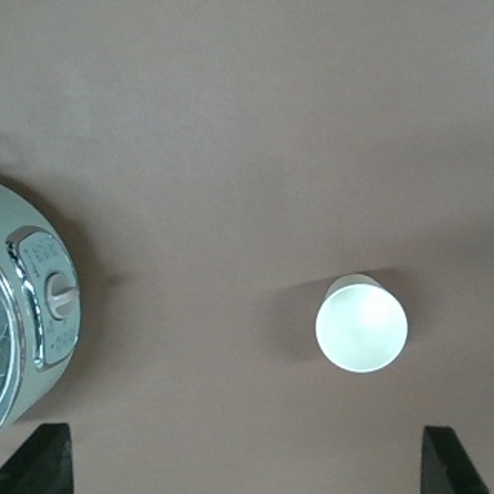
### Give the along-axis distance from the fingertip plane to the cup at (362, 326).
33.2 centimeters.

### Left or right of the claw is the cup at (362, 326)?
Right.

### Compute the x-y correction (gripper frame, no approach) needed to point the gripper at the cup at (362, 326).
7.6 centimeters right and 4.4 centimeters down.

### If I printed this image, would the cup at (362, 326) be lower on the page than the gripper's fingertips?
No.

